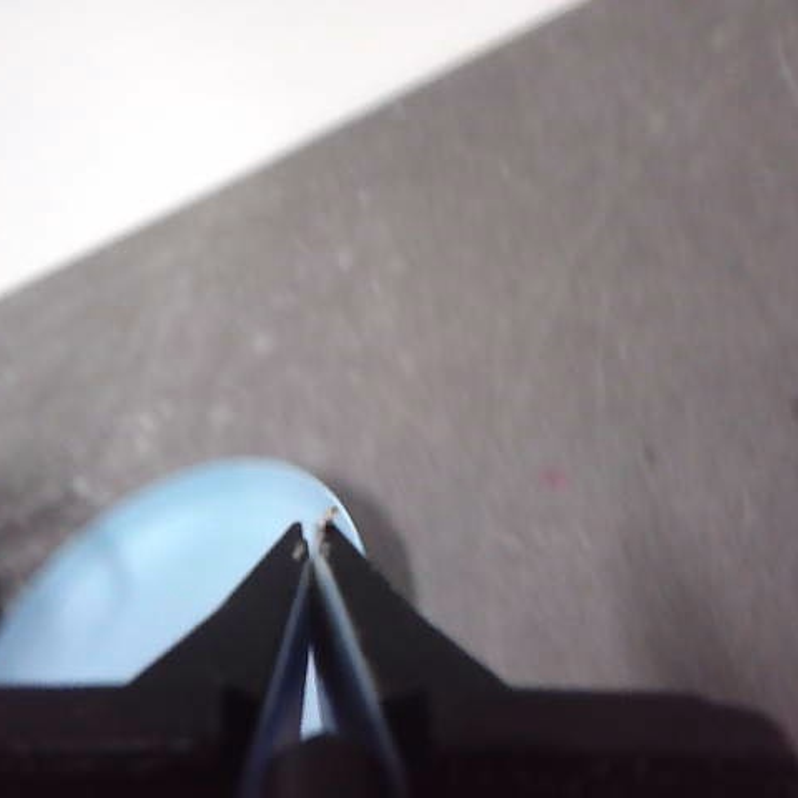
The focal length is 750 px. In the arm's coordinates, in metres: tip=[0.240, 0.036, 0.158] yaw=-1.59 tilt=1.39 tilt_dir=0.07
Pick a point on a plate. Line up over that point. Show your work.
Plate: pixel (152, 574)
Where the gripper would land: below the picture
Error right in the picture ~ -0.149 m
Error up in the picture ~ 0.167 m
Picture right, in the arm's axes = (cos(yaw), sin(yaw)) = (cos(-1.59), sin(-1.59)) = (-0.019, -1.000)
Picture up, in the arm's axes = (-sin(yaw), cos(yaw)) = (1.000, -0.019)
Move = error right * picture right + error up * picture up = -0.149 * (-0.019, -1.000) + 0.167 * (1.000, -0.019) = (0.170, 0.146) m
Target = tip + move = (0.240, 0.036) + (0.170, 0.146) = (0.410, 0.182) m
Distance to move = sqrt(0.170**2 + 0.146**2) = 0.224 m
Lined up already (within 0.02 m)? 0.224 >= 0.02, so no
